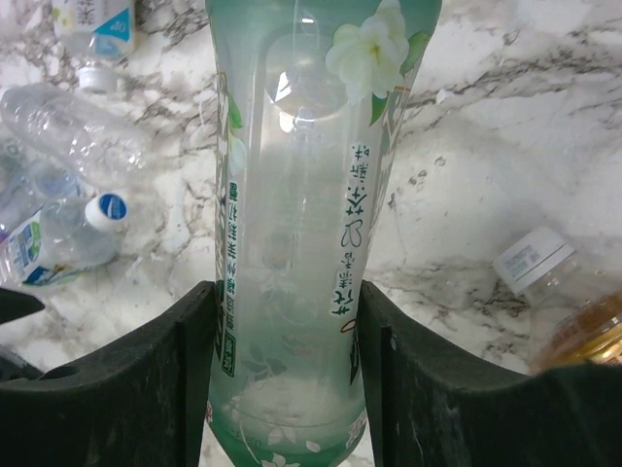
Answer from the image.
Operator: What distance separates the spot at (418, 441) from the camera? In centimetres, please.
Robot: Depth: 6.9 centimeters.
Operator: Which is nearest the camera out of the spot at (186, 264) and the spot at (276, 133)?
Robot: The spot at (276, 133) sits closer.
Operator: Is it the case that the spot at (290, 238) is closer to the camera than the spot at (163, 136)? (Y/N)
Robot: Y
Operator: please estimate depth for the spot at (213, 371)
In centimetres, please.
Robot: The depth is 13.2 centimeters.
